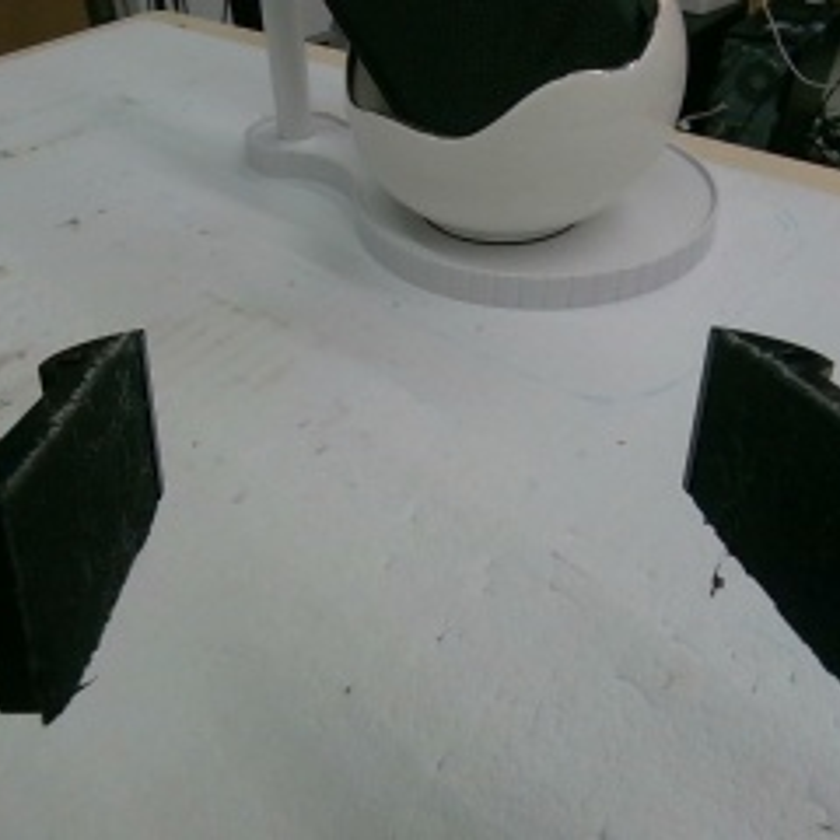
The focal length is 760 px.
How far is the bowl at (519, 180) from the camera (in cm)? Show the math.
Physical size: about 12.0 cm
Edges: (366, 165), (678, 104)
Size in pixels = sqrt((678 - 366)^2 + (165 - 104)^2) = 318 px
Distance from the camera = focal length * physical size / size in pixels = 760 * 12.0 / 318 = 28.7 cm
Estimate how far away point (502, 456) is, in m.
0.247
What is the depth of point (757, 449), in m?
0.093
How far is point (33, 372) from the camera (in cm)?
29.9
